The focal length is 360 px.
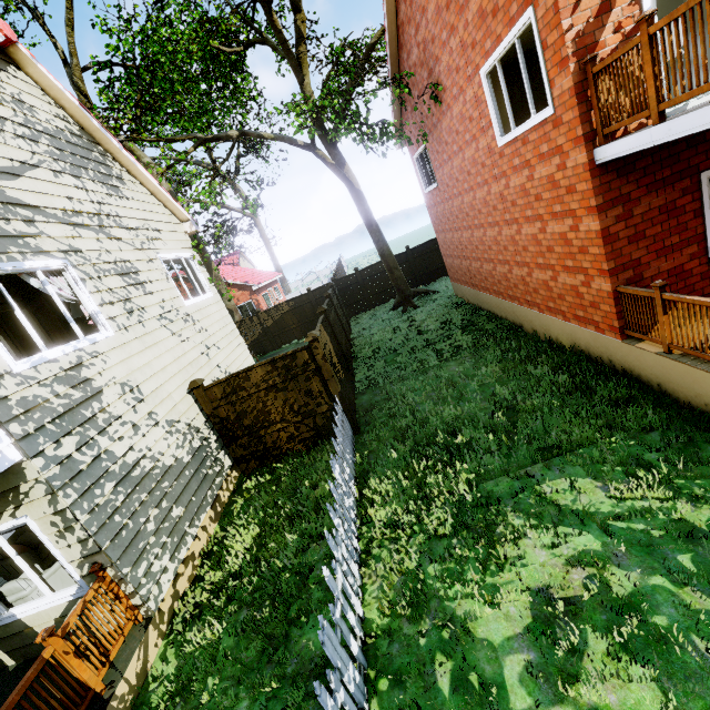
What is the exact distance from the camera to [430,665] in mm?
3406

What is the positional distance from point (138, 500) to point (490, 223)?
9.55 m

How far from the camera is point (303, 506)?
641 cm

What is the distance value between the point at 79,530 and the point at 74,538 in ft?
0.46

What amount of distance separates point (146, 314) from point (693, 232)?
32.2 ft

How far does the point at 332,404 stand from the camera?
26.1 ft

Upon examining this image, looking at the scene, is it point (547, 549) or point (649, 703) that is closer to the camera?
point (649, 703)

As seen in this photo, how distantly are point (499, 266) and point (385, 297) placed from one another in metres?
10.9

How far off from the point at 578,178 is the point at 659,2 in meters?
9.07

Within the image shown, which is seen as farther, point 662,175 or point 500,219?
point 500,219

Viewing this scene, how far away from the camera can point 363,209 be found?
1544cm

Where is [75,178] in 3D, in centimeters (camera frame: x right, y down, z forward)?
(-547, -347, 696)

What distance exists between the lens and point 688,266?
557 centimetres

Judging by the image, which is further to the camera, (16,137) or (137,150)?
(137,150)

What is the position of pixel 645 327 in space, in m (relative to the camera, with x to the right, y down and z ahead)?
(4.41, -0.41, 5.39)

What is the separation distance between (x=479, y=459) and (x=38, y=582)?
6523 mm

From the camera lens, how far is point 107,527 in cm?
481

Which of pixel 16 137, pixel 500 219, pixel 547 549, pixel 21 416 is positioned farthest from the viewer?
pixel 500 219

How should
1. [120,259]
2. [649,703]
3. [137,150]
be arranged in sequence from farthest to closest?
1. [137,150]
2. [120,259]
3. [649,703]

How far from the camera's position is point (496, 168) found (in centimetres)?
771

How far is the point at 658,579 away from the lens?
11.1 ft

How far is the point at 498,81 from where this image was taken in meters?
7.24

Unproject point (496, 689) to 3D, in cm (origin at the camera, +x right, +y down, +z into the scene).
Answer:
(124, 293, 311)
